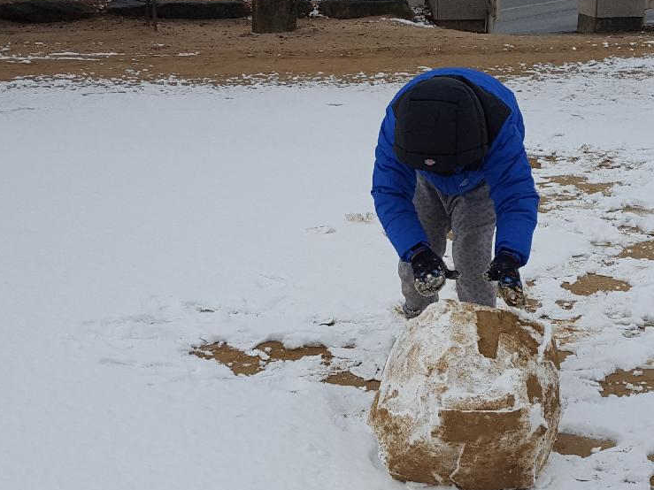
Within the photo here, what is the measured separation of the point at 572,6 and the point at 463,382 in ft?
48.2

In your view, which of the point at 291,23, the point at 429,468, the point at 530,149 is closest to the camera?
the point at 429,468

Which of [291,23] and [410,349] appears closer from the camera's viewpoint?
[410,349]

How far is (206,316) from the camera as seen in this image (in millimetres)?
4846

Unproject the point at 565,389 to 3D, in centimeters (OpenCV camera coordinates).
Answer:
(83, 50, 410)

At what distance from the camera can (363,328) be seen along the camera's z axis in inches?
186

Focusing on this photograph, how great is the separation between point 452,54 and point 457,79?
805 cm

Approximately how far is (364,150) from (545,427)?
4451 mm

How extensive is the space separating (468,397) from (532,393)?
0.20 m

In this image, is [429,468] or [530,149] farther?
[530,149]

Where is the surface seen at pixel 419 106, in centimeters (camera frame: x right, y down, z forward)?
(28, -42, 363)

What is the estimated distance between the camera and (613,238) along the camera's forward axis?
5.78 m

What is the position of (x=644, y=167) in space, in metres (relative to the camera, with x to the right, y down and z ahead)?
(1.91, -0.46, 7.08)

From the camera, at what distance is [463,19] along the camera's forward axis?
1517cm

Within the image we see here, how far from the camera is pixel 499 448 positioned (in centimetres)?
334

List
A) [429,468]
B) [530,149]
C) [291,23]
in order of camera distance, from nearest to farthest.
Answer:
[429,468], [530,149], [291,23]

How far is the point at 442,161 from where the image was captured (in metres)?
3.68

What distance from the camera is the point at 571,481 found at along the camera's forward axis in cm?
348

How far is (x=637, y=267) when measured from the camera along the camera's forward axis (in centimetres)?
533

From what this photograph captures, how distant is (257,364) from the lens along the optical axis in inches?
173

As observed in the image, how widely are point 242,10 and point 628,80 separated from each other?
17.0 feet

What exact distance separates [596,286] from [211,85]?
18.6 feet
